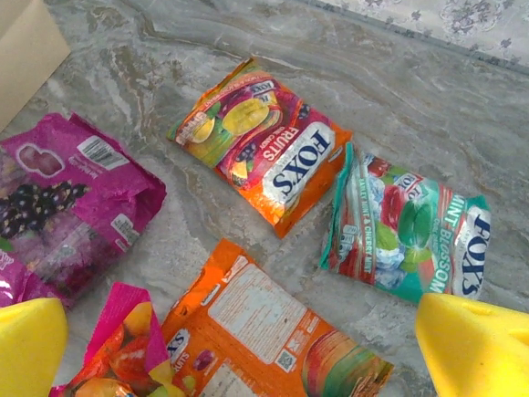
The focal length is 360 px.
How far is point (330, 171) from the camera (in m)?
0.357
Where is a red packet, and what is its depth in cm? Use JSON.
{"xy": [126, 362], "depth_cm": 22.0}
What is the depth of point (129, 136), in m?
0.376
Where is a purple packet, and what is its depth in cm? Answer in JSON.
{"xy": [46, 209], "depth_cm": 27.7}
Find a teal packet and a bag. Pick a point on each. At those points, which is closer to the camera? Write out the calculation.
Teal packet: at (406, 236), depth ≈ 29.7 cm
Bag: at (5, 43), depth ≈ 32.8 cm
Comparison: 29.7 < 32.8
Answer: teal packet
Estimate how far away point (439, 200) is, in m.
0.318
